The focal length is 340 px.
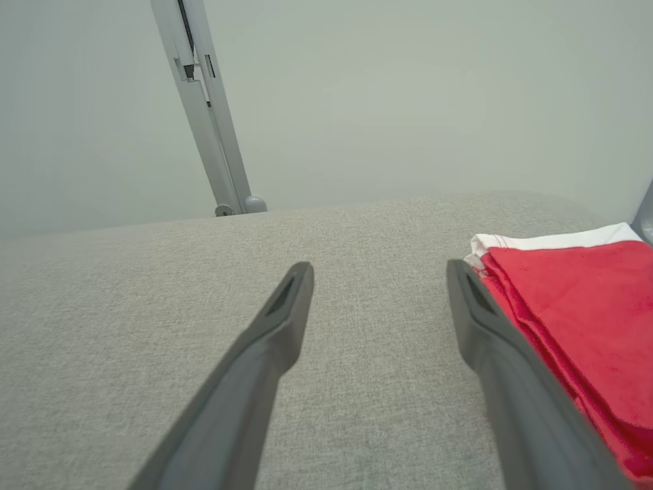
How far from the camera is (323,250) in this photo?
0.995 feet

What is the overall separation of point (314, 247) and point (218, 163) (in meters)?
0.431

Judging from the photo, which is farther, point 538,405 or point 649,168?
point 649,168

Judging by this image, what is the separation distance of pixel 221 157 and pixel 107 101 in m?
0.196

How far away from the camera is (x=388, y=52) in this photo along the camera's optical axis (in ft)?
1.828

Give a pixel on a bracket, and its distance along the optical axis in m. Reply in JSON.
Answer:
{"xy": [652, 199], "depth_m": 0.680}

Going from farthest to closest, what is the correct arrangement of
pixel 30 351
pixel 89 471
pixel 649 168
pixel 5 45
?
1. pixel 649 168
2. pixel 5 45
3. pixel 30 351
4. pixel 89 471

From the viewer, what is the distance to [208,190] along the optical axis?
687mm

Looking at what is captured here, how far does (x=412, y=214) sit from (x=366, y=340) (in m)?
0.181

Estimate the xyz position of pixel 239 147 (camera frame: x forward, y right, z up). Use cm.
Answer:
(65.3, -15.9, 18.2)

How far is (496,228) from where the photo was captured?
1.021 ft

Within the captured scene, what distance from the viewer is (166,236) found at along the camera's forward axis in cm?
36.2

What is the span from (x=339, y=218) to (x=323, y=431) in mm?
219

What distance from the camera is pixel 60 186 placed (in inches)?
26.65

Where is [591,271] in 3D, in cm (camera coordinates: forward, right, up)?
(18.4, 16.0, -1.6)

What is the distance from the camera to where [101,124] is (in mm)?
618

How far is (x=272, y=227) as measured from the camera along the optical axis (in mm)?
352

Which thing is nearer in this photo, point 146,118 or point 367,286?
point 367,286
